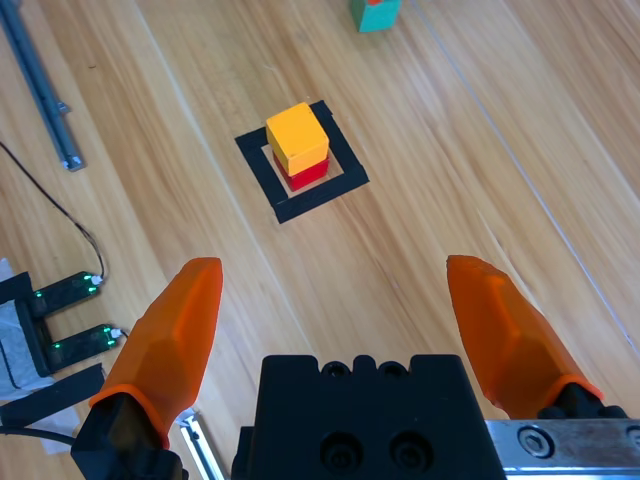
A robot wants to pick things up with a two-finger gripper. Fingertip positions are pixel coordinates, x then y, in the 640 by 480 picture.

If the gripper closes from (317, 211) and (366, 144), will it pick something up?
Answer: No

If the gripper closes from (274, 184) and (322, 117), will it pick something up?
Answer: Yes

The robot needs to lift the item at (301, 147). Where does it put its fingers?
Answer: [[274, 184], [320, 115]]

